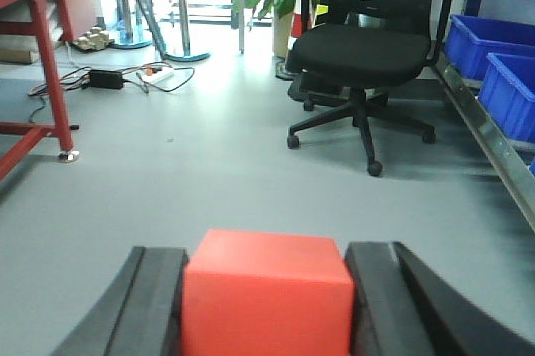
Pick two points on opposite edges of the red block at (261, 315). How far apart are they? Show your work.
True size ≈ 3.1 cm
Edge pixels: (182, 313), (350, 319)
Apparent size = √((350 - 182)² + (319 - 313)²) = 168 px
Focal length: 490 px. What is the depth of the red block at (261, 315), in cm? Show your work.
Depth = focal length · true size / apparent size = 490 · 3.1 / 168 = 9.0 cm
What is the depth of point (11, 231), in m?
1.599
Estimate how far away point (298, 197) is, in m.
1.759
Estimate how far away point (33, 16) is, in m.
1.677
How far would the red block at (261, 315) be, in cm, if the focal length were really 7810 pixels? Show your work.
Depth = focal length · true size / apparent size = 7810 · 3.1 / 168 = 144.1 cm
